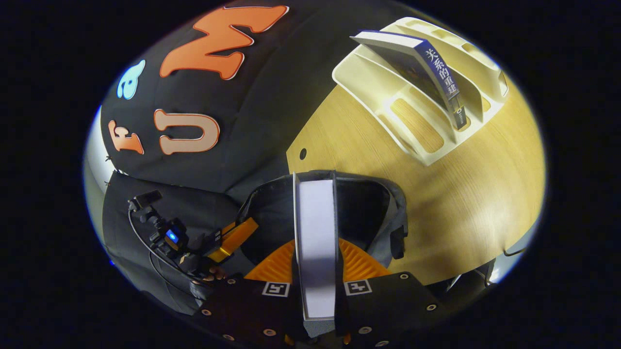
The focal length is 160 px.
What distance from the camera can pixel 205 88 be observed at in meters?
0.341

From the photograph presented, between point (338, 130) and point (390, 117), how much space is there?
0.215 meters

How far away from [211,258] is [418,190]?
1.516ft

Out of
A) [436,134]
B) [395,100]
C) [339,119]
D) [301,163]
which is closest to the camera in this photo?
[436,134]

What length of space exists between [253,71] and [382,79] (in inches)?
15.25

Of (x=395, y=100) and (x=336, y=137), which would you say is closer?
(x=395, y=100)

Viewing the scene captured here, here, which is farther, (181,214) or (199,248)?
(181,214)

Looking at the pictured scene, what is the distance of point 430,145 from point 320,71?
46.1 cm

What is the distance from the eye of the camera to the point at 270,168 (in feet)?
3.181

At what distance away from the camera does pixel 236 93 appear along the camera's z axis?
16.54 inches

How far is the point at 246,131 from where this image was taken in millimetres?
619

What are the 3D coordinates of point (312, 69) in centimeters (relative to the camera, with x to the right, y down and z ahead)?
(0.5, -43.4, 41.9)

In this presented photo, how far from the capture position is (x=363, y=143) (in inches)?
16.06

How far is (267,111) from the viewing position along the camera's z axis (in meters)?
0.555

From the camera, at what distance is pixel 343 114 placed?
489 mm

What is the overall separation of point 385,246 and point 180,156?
3.045ft

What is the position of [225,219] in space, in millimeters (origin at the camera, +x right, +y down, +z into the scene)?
(-448, 246, 702)

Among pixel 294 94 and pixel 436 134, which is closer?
pixel 436 134

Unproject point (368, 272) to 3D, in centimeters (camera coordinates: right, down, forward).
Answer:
(3.8, 7.0, 7.9)

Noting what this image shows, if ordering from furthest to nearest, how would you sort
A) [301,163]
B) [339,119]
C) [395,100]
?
[301,163] → [339,119] → [395,100]

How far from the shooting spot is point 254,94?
0.457 meters

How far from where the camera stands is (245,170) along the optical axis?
3.032 feet

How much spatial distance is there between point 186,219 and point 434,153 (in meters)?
0.991
